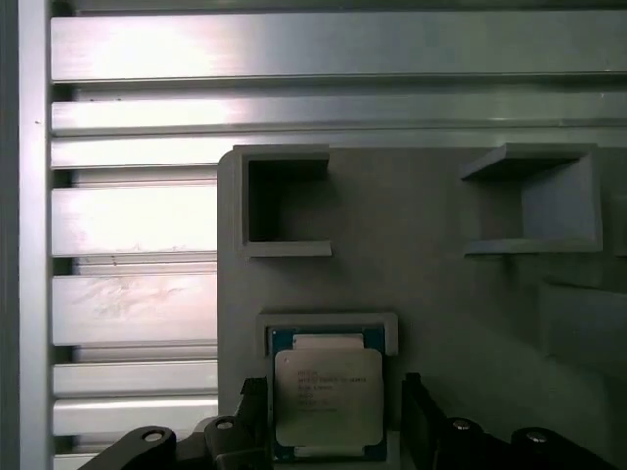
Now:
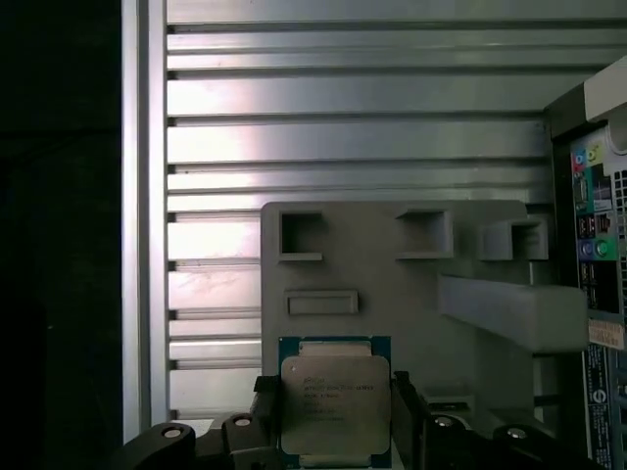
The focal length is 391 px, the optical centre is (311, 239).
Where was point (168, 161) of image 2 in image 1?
[54, 78]
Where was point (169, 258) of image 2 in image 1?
[55, 252]
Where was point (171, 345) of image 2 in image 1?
[57, 408]
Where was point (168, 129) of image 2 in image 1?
[54, 22]
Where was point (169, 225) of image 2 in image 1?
[56, 194]
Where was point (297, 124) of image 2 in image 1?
[285, 14]
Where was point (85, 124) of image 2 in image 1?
hidden
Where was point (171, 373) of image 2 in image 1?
[56, 460]
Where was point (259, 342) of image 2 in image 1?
[215, 403]
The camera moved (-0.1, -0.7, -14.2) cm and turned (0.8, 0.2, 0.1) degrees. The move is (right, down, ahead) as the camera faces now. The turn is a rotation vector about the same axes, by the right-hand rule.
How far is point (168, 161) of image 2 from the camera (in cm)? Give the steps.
Match in image 1: (54, 78)
Lens distortion: small
Without the rotation = (54, 78) rotated by (-0.8, -0.2, -0.1) degrees = (53, 84)
Disparity in x = 53 − 168 = -115 px
Pixels from centre = 53 − 311 = -258 px
Depth = (focal length × move right − pixels from centre × move ahead) ÷ disparity = (391 × (-0.1) − (-258) × (-14.2)) ÷ (-115) = (-39.1 − 3663.6) ÷ (-115) = -3702.7 ÷ (-115) = 32.2 cm
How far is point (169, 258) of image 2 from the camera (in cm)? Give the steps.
Match in image 1: (55, 252)
Lens distortion: small
Without the rotation = (55, 252) rotated by (-0.8, -0.2, -0.1) degrees = (53, 258)
Disparity in x = 53 − 169 = -116 px
Pixels from centre = 53 − 311 = -258 px
Depth = (focal length × move right − pixels from centre × move ahead) ÷ disparity = (391 × (-0.1) − (-258) × (-14.2)) ÷ (-116) = (-39.1 − 3663.6) ÷ (-116) = -3702.7 ÷ (-116) = 31.9 cm
